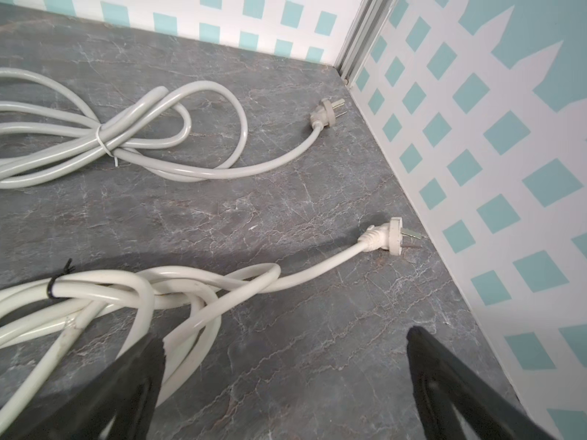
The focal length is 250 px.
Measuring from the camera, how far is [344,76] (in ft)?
1.497

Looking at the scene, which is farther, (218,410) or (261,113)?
(261,113)

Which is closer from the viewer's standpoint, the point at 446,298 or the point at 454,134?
the point at 446,298

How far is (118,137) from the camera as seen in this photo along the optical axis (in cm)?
18.0

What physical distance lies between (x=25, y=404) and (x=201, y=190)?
152 mm

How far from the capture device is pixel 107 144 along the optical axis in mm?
178

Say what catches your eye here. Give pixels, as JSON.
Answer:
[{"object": "tied white cord", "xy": [107, 290]}]

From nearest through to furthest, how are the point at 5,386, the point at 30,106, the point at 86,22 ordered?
1. the point at 5,386
2. the point at 30,106
3. the point at 86,22

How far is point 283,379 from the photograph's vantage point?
6.49 inches

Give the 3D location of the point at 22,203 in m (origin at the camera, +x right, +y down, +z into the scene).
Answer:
(-0.187, -0.010, 0.160)

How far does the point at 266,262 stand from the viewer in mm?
201

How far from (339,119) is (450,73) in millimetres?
138

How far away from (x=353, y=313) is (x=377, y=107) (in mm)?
334

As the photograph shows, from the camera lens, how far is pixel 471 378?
0.073 meters

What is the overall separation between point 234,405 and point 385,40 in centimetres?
47.7

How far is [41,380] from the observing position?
0.116 m

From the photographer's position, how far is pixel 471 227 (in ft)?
0.971

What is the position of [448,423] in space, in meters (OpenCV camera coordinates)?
(0.048, 0.059, 0.081)
